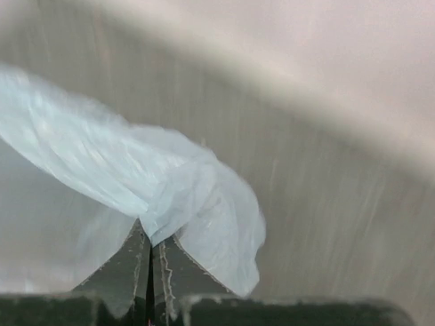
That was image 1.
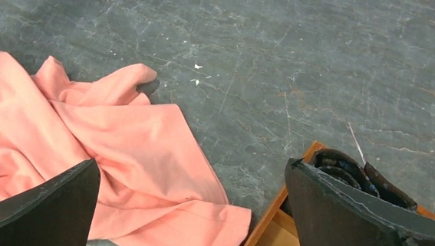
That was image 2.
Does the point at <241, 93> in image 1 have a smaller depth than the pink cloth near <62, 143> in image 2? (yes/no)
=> No
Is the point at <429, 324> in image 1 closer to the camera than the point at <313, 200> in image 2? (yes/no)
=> No
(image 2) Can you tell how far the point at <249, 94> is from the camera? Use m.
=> 0.441 m
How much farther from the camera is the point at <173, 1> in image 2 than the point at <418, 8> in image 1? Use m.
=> 0.080 m
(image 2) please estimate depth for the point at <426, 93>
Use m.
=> 0.455 m
